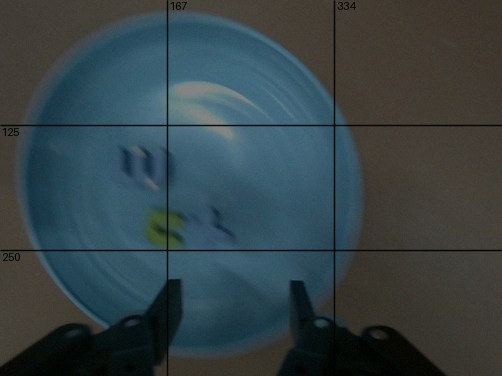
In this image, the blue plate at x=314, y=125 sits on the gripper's right.
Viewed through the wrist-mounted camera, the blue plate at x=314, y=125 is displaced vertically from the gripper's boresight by 9.8 centimetres up.
